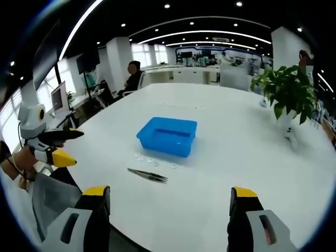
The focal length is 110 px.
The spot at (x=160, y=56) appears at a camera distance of 508 cm.
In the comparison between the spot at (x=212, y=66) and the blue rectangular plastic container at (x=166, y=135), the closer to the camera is the blue rectangular plastic container at (x=166, y=135).
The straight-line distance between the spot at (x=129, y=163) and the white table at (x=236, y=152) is 33 cm.
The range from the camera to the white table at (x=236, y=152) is 30 cm.
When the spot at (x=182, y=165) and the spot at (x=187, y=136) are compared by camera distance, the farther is the spot at (x=187, y=136).
